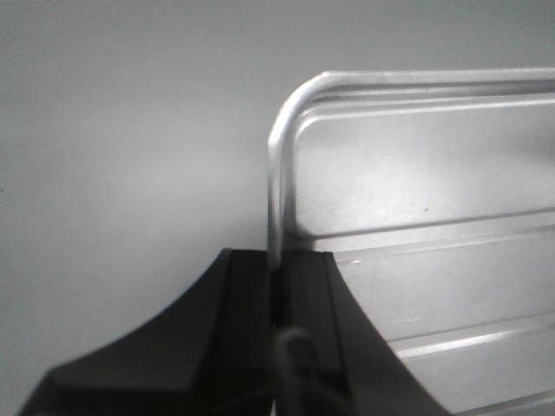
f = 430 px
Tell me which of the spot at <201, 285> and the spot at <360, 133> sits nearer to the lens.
The spot at <201, 285>.
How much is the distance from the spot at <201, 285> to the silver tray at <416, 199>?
7.8 cm.
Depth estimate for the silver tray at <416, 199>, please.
13.8 cm.
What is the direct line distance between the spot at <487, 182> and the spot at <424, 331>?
5.6 cm.
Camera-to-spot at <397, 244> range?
13.9 cm.
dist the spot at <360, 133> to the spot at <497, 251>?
6.6 cm.
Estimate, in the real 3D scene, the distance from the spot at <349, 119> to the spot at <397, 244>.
4.4 cm.
